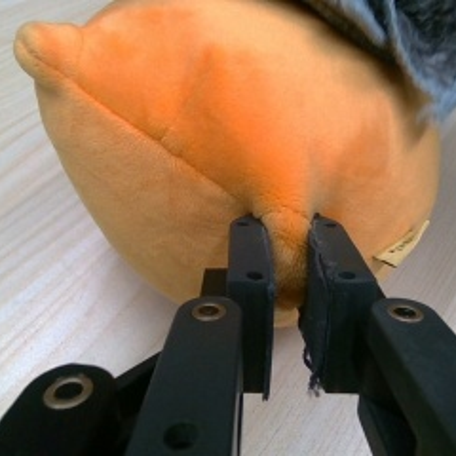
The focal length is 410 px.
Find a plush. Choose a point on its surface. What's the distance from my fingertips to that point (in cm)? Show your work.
Where the fingertips would meet: pixel (282, 255), depth ≈ 11.4 cm
Plush: pixel (223, 114), depth ≈ 11.0 cm
Forward = object depth − fingertip depth = 11.0 − 11.4 = -0.4 cm
Right of the fingertips ≈ -1.6 cm
Down from the fingertips ≈ -3.8 cm
Straight-line distance = √(forward² + right² + down²) = √((-0.4)² + (-1.6)² + (-3.8)²) = 4.1 cm
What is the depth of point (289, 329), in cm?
17.0
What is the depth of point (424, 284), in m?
0.19
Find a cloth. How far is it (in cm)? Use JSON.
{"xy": [437, 52], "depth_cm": 12.5}
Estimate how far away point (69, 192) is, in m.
0.20
